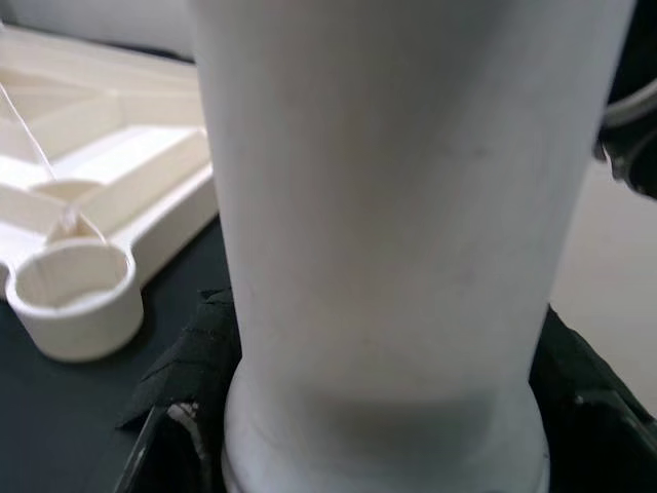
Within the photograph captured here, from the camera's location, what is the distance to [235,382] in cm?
6.7

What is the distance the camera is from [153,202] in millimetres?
283

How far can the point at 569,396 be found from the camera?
0.061 m

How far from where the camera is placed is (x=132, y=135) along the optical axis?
1.303 ft

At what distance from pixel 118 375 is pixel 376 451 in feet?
0.613

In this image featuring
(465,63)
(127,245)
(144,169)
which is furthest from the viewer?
(144,169)

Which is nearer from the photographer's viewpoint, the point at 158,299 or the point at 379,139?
the point at 379,139

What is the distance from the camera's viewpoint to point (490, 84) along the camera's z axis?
45mm

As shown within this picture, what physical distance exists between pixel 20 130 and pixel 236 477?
15.73 inches

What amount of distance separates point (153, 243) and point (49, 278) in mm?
58

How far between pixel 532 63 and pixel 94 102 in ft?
1.499

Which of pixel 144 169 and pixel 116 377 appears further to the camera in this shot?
pixel 144 169

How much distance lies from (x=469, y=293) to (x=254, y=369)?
3.2 centimetres

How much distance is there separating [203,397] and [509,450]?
45mm

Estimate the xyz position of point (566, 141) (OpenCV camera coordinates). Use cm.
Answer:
(2.9, -1.3, 5.2)

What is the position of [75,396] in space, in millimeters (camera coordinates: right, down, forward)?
(-117, 69, 193)

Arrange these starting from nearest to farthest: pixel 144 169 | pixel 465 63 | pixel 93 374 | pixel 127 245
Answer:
pixel 465 63
pixel 93 374
pixel 127 245
pixel 144 169

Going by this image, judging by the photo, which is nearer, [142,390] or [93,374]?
[142,390]

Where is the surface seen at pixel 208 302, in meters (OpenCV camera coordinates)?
(-0.024, 0.011, 0.082)

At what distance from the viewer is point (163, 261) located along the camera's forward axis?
26.4 cm

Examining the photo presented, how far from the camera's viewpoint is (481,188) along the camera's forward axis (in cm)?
5.0

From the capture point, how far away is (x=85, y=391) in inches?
7.69

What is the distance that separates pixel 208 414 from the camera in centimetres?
6.1
